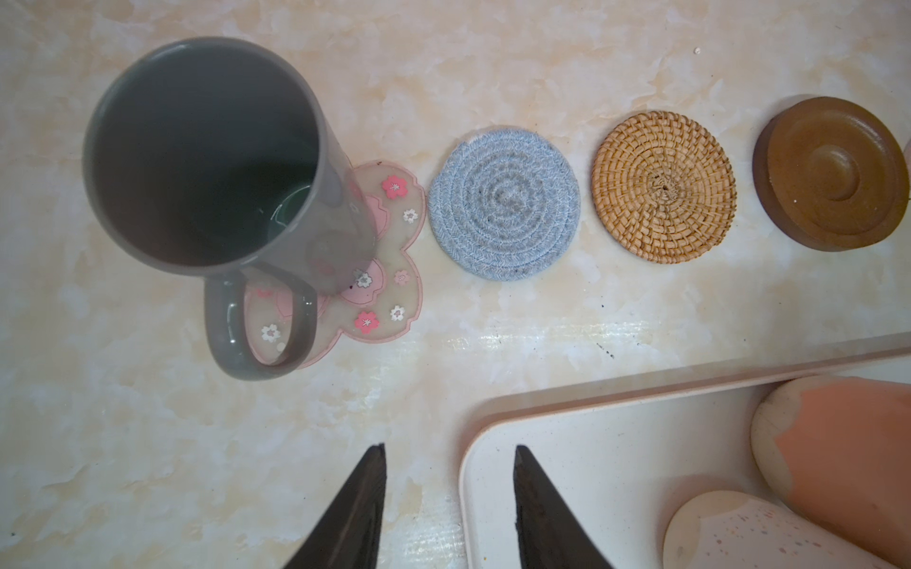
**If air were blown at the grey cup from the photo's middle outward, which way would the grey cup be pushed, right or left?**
left

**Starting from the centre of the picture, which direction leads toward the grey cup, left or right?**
left

